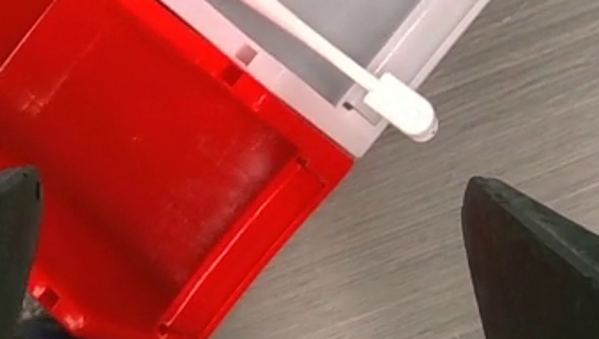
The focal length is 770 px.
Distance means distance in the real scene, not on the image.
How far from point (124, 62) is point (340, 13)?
4.28 inches

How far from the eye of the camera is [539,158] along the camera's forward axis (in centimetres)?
35.2

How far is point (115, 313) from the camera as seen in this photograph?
314mm

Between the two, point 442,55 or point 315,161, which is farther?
point 442,55

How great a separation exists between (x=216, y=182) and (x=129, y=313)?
7.6 centimetres

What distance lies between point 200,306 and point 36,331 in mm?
68

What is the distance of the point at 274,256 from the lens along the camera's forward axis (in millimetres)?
366

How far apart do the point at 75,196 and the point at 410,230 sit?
16.3 centimetres

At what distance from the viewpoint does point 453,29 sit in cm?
32.1

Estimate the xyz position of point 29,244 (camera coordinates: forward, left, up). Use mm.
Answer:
(146, 52, -14)

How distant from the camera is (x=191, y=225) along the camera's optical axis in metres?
0.369

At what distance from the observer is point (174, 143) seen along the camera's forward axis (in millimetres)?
370

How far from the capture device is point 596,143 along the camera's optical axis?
0.350m

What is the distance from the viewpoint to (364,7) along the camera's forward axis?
14.05 inches

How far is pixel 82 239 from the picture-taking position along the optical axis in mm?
353

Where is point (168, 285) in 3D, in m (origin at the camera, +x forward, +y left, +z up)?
(0.370, 0.063, -0.055)

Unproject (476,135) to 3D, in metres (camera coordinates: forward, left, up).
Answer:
(0.355, -0.080, 0.016)

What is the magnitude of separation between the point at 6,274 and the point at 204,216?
0.236 m

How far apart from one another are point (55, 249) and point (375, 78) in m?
0.152

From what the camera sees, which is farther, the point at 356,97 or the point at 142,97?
the point at 142,97

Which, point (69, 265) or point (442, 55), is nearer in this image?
point (69, 265)
